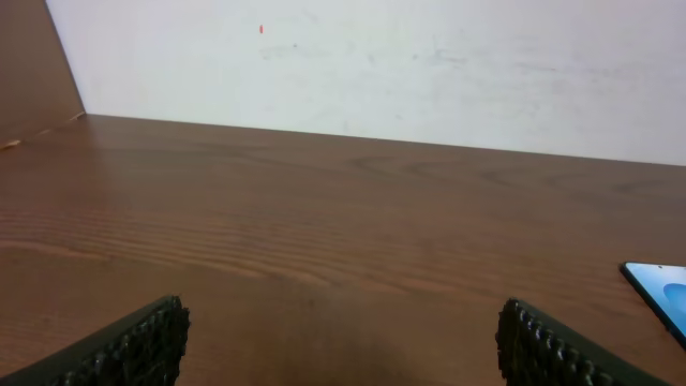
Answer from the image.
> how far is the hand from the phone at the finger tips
About 396mm
